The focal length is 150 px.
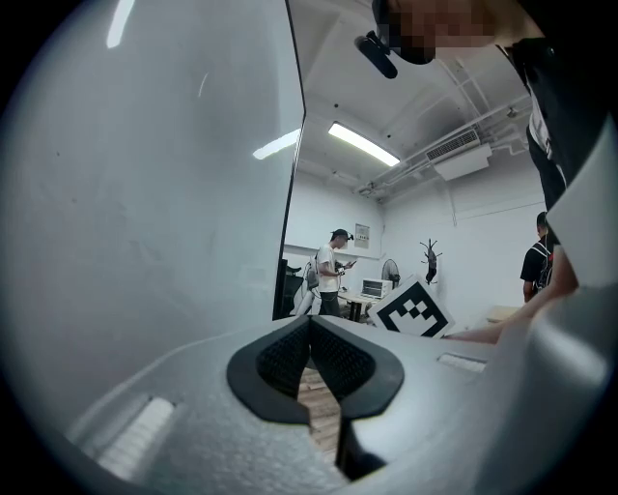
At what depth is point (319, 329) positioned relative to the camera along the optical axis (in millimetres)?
90

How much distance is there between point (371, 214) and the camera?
353.5cm

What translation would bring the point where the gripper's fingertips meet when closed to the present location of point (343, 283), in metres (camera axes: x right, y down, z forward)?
(0.779, 0.849, 3.058)

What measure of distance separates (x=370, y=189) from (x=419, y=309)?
11.857ft

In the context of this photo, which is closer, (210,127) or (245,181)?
(210,127)

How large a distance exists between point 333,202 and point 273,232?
3.07 m

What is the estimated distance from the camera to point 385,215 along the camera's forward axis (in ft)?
11.66

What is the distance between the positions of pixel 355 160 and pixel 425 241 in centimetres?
219.0

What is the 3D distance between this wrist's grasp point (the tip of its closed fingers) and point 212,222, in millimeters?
132

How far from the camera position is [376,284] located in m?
2.06

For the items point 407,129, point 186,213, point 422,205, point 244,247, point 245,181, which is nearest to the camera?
point 186,213

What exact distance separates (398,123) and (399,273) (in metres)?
2.93

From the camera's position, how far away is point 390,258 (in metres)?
3.23

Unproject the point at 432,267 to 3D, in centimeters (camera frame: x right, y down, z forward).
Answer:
(197.7, 37.8, 190.4)

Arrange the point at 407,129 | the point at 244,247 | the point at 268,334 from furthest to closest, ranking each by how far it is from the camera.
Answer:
1. the point at 407,129
2. the point at 244,247
3. the point at 268,334

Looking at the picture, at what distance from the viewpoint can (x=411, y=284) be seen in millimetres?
121

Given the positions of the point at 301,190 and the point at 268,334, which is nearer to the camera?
the point at 268,334

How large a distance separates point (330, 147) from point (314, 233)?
1.74m

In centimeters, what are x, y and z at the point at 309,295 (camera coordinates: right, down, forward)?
(1.6, 70.7, 192.8)

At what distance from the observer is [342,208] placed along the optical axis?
10.683ft

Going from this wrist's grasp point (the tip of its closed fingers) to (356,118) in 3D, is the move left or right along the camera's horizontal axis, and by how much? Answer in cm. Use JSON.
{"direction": "right", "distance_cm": 75.6}

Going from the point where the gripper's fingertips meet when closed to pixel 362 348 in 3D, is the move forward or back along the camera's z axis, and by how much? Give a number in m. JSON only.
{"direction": "back", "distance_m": 0.054}

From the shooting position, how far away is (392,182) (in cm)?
279.6

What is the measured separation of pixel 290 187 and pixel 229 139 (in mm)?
295

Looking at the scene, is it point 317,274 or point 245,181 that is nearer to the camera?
point 245,181

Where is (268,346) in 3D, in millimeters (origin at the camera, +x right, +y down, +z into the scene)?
(-19, 50, 61)

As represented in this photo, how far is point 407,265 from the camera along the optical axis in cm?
277.8
